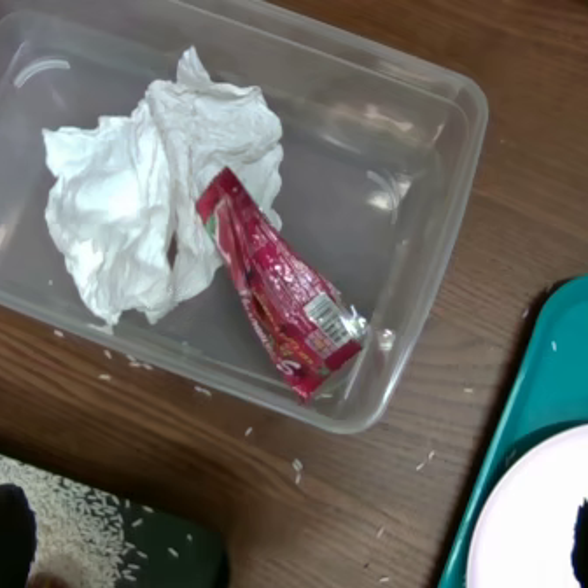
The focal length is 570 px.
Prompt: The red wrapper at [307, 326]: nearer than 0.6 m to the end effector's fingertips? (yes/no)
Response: yes

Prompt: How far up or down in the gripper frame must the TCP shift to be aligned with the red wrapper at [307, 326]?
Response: 0.084 m down

